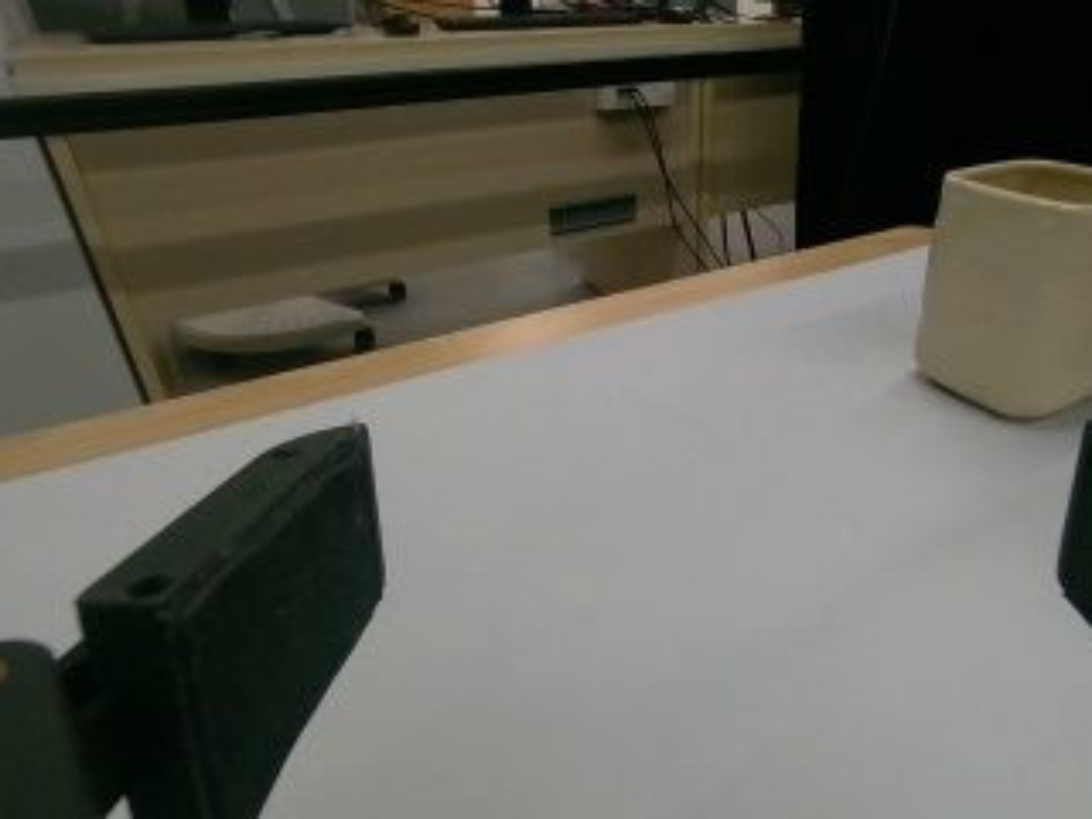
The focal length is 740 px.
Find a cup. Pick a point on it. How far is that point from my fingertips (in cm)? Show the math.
Where the fingertips would meet: at (702, 458), depth ≈ 11.4 cm
Cup: at (1042, 288), depth ≈ 32.1 cm
Ahead = object depth - fingertip depth = 32.1 - 11.4 = 20.7 cm
Right of the fingertips ≈ 16.6 cm
Down from the fingertips ≈ -6.0 cm
Total distance = √(ahead² + right² + down²) = √(20.7² + 16.6² + (-6.0)²) = 27.2 cm
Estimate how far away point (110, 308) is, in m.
1.169
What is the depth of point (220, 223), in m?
1.208
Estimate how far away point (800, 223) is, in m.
1.569
